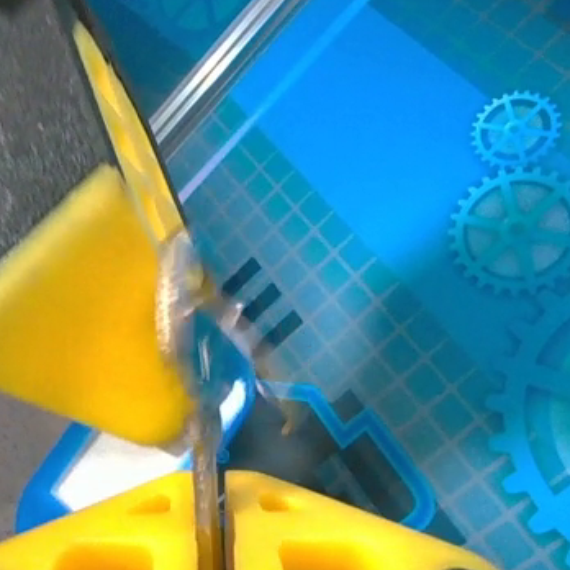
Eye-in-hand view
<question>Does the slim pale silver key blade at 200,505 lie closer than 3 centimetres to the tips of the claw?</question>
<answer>yes</answer>
